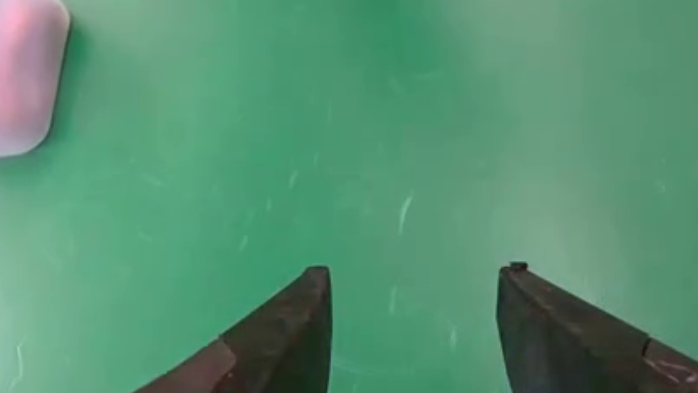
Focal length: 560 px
the surface at x=510, y=369 distance from viewpoint: 97 millimetres.
the surface at x=613, y=264 distance from viewpoint: 247 millimetres.
the surface at x=556, y=219 distance from viewpoint: 259 millimetres.
the surface at x=78, y=326 distance from viewpoint: 292 millimetres.
the surface at x=525, y=158 distance from viewpoint: 272 millimetres.
